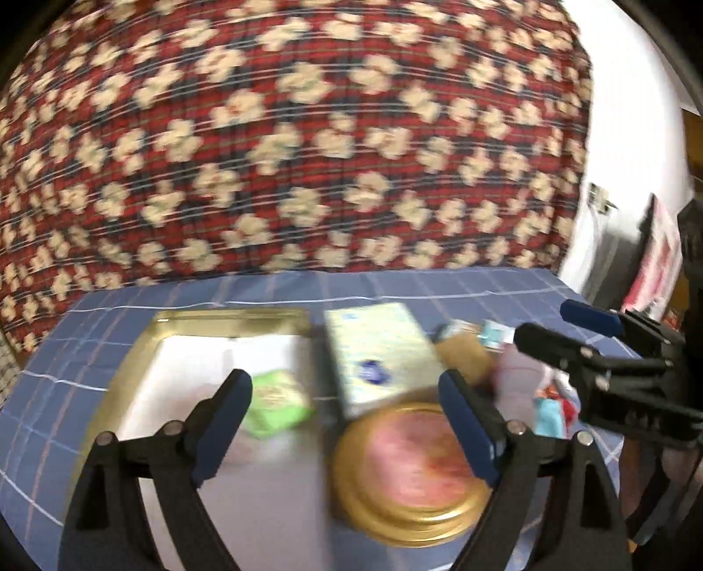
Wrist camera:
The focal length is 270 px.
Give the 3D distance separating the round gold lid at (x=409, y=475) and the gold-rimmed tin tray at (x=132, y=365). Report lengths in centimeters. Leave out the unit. 27.3
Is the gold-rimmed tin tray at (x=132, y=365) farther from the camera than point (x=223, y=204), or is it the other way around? point (x=223, y=204)
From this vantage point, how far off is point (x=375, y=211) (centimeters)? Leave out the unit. 44.9
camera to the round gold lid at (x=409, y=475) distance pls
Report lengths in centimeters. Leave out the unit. 13.8
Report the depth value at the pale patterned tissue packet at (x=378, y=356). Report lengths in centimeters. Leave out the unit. 23.1
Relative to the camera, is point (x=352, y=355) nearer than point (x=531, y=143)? yes
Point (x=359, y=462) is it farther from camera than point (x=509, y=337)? no
